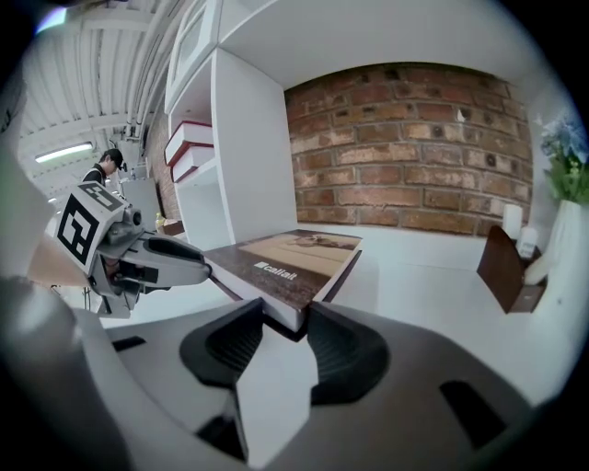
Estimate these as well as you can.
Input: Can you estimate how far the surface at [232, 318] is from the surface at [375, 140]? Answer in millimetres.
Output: About 458 mm.
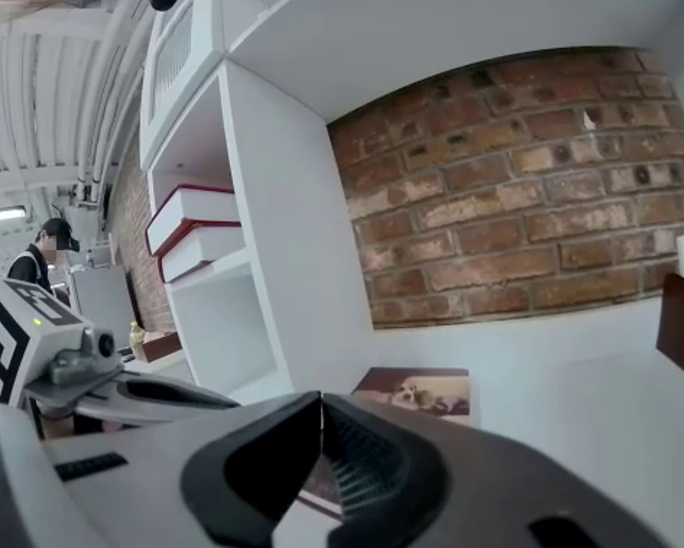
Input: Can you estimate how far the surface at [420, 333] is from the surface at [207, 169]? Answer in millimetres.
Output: About 532 mm.
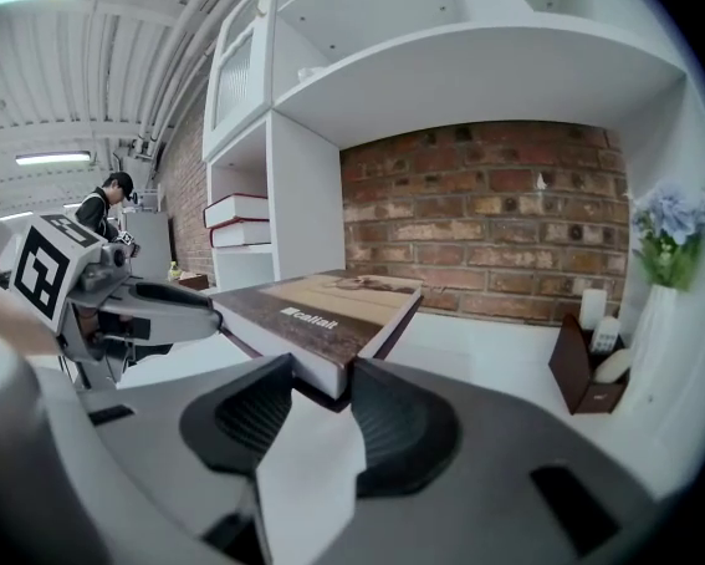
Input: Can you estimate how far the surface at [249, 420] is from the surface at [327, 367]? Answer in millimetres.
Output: About 48 mm.
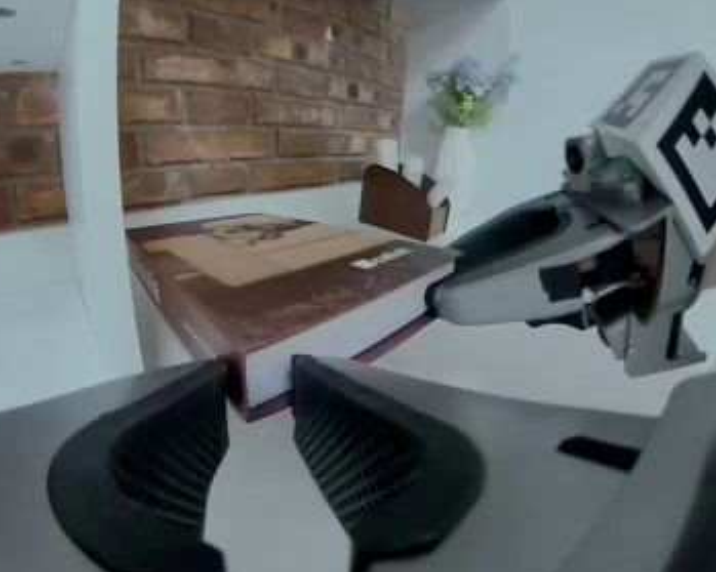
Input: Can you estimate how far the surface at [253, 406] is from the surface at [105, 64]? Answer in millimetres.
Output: About 143 mm.
